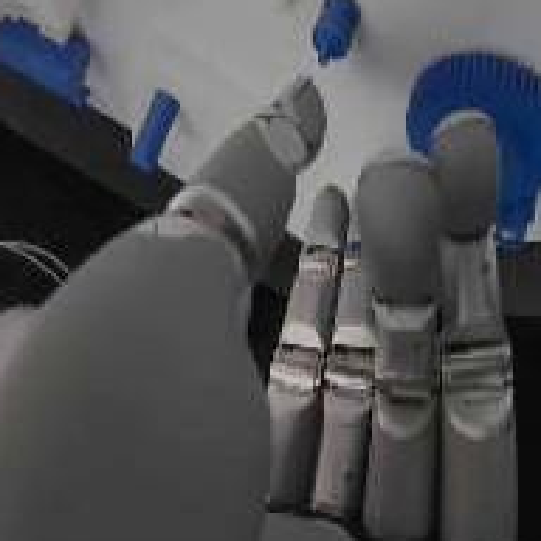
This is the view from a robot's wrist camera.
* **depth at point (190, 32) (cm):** 16.3
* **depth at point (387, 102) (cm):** 15.1
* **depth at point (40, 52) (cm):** 19.4
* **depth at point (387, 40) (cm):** 12.4
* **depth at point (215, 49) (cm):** 16.7
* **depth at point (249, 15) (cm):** 13.9
